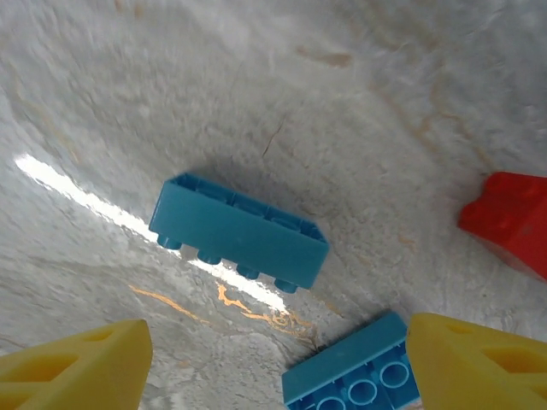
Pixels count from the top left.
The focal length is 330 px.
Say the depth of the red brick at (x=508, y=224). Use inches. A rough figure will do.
roughly 5 inches
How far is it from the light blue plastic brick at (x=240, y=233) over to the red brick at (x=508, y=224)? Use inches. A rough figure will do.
roughly 4 inches
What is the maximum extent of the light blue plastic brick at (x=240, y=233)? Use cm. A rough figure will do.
roughly 6 centimeters
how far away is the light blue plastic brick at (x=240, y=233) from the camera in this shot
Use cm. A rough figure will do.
roughly 12 centimeters
